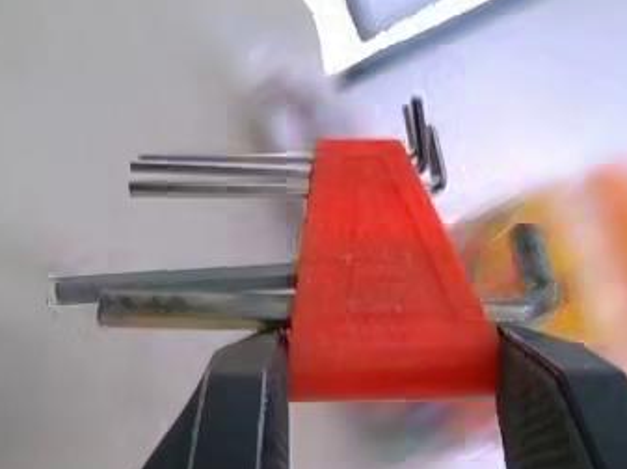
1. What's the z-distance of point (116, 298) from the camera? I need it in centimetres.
10.3 cm
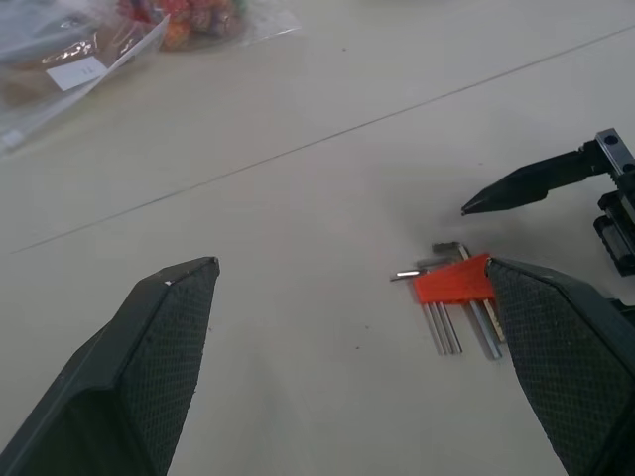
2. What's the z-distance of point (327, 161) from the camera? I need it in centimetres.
28.2 cm
